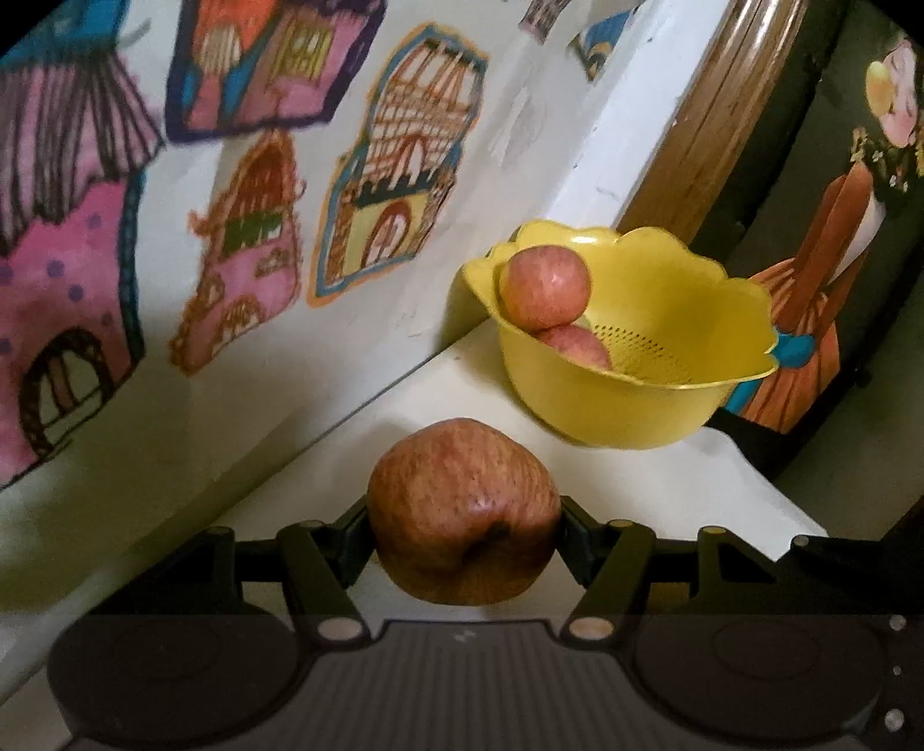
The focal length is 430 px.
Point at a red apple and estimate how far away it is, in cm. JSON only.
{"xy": [543, 285], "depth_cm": 25.6}
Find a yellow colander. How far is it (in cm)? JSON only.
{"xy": [685, 332], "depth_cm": 32.1}
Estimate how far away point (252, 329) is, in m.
0.109
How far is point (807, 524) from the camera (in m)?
0.368
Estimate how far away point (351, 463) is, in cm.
19.3
